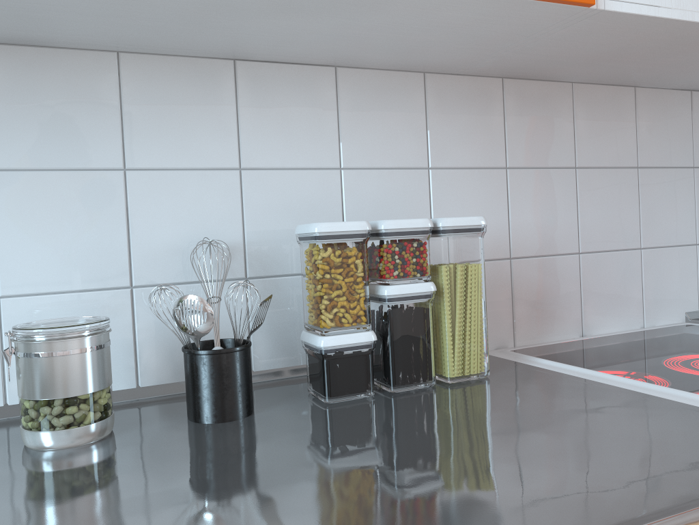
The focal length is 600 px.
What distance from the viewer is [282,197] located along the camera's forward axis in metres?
1.06

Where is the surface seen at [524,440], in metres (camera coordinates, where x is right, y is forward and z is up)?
(0.22, 0.68, -0.21)

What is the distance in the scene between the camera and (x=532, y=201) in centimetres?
127

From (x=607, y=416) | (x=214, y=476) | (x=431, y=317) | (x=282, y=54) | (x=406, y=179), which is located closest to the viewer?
(x=214, y=476)

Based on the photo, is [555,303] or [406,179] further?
[555,303]

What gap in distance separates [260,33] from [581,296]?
2.91ft

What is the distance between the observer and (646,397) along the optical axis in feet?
2.69

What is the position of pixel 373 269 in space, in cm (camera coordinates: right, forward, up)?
(7, 94, -2)

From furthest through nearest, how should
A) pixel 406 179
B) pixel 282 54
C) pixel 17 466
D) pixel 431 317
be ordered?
1. pixel 406 179
2. pixel 282 54
3. pixel 431 317
4. pixel 17 466

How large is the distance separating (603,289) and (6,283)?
1.18 m

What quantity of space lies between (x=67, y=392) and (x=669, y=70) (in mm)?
1275

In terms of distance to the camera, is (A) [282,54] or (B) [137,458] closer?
(B) [137,458]

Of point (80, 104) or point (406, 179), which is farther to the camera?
point (406, 179)

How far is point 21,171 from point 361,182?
56 centimetres

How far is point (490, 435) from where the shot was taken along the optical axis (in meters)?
0.70

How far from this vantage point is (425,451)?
2.16ft

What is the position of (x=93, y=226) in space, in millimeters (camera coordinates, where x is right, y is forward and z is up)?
(-369, 938, 45)

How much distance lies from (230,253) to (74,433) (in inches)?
14.0

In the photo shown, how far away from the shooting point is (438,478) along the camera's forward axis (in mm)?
585

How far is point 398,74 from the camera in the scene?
1.15 m

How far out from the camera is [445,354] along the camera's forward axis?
0.95 m

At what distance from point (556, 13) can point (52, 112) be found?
0.76 m

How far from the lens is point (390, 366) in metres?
0.91
